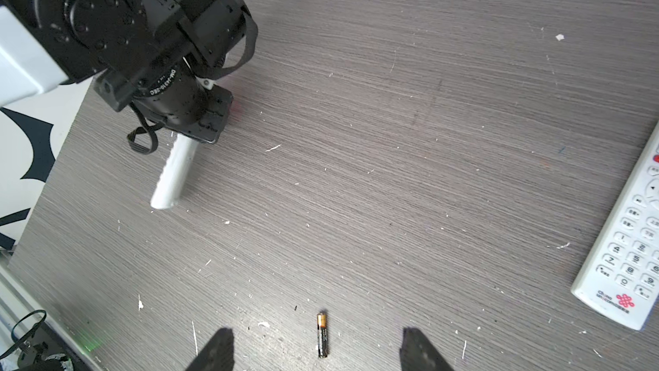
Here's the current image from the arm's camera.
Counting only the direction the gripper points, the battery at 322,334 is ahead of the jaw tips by 16.0 centimeters.
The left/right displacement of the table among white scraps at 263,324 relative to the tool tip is 6.8 centimeters to the left.
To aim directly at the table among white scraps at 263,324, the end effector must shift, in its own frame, down.
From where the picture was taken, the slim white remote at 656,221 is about 25.1 centimeters away.
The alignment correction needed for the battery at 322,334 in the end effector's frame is 0.6 centimeters to the right and 21.4 centimeters down.
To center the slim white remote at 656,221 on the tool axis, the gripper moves 29.4 centimeters to the right and 5.7 centimeters down.
